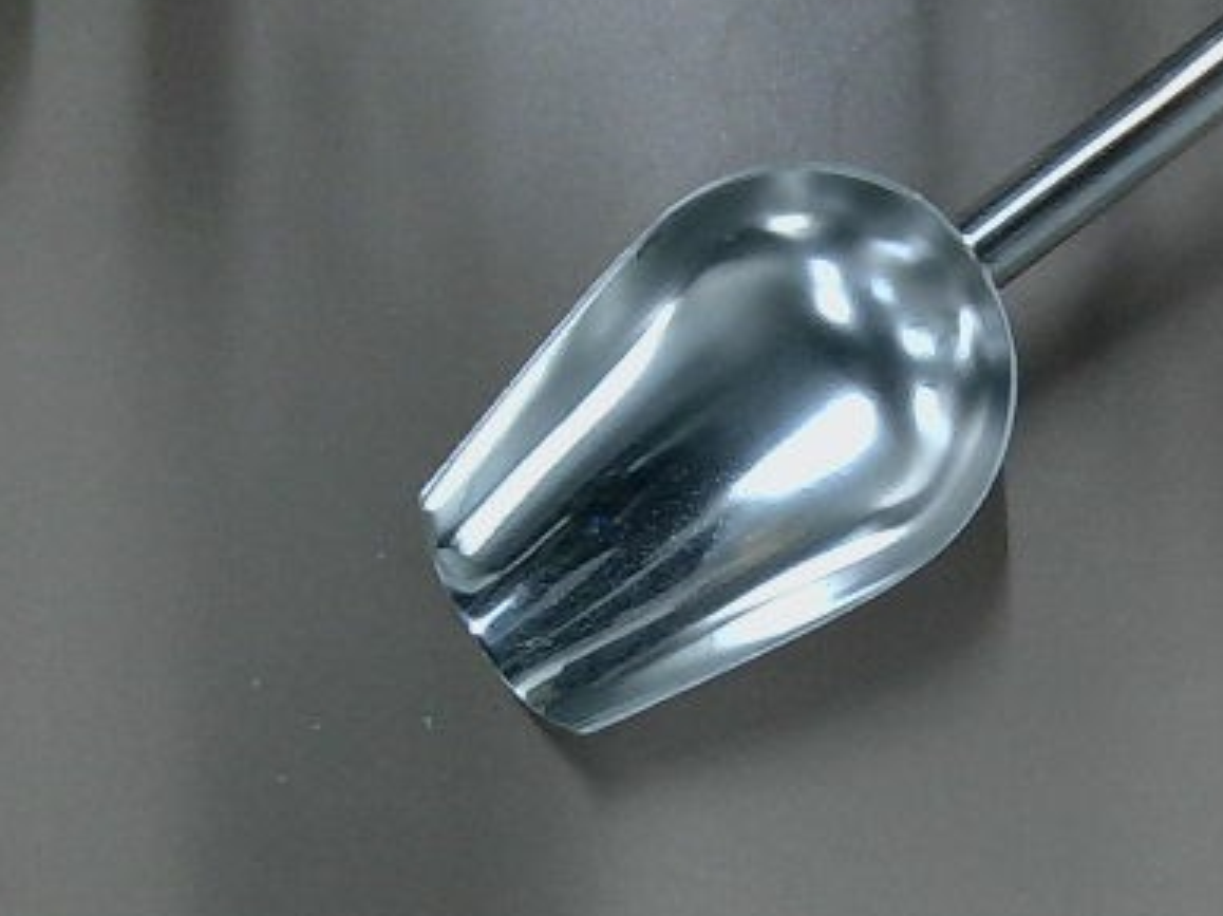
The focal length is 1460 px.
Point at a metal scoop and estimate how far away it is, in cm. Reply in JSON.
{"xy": [749, 458], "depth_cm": 33.2}
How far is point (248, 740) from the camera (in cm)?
35.6
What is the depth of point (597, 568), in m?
0.338
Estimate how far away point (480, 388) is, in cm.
36.1
